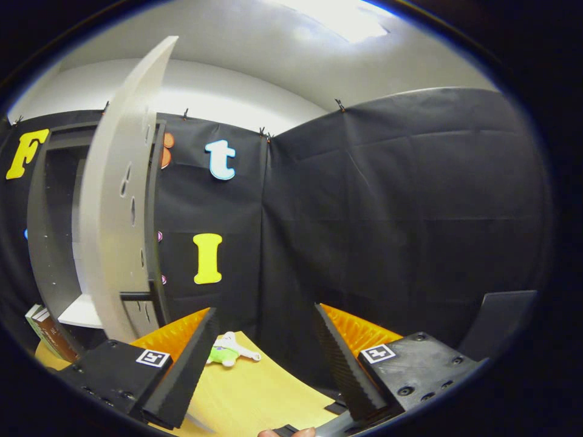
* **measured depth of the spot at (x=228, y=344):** 19 inches
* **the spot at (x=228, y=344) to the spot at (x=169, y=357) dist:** 23 inches
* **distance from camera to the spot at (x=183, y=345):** 3 inches
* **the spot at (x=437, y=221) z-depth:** 19 inches
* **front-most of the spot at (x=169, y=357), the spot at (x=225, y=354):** The spot at (x=169, y=357)
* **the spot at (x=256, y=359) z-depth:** 18 inches
